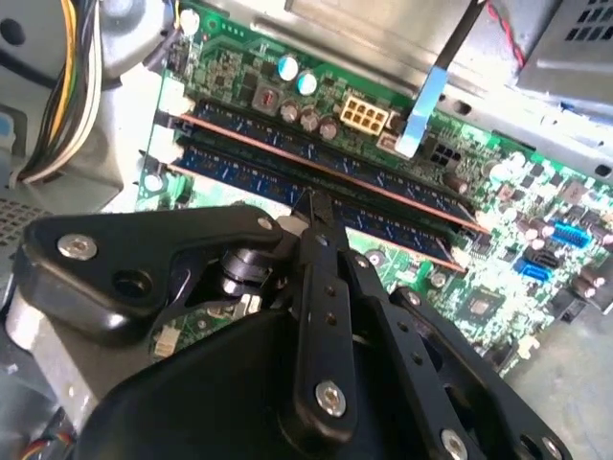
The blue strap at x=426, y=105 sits 6 in from the camera.
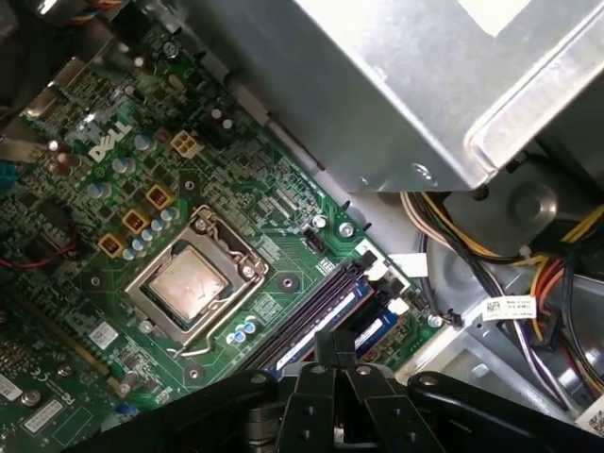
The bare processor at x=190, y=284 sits 8 in from the camera.
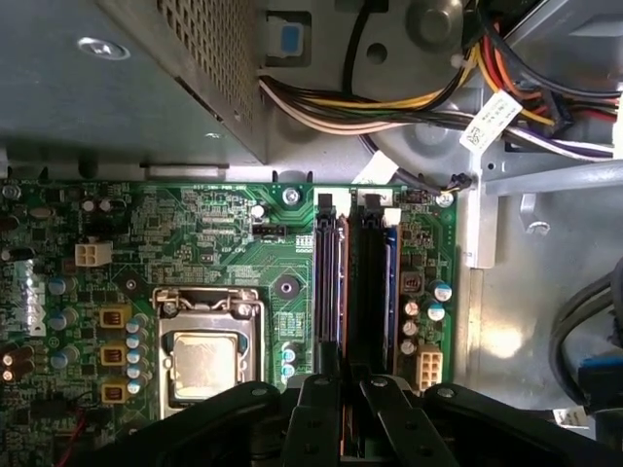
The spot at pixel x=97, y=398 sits 7 in from the camera.
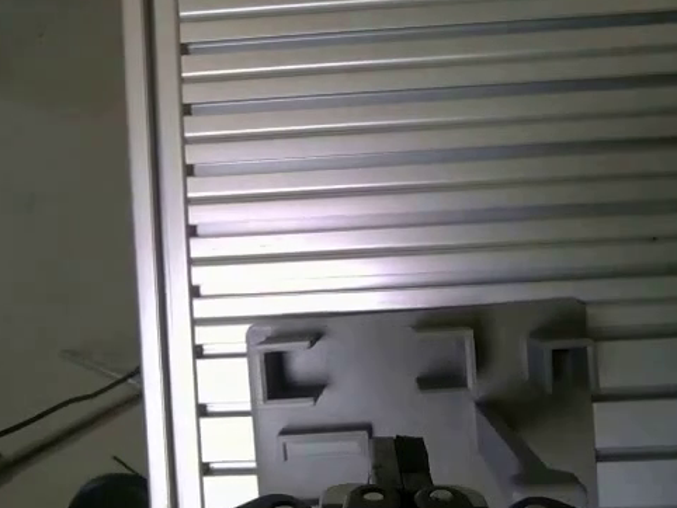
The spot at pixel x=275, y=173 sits 14 in from the camera.
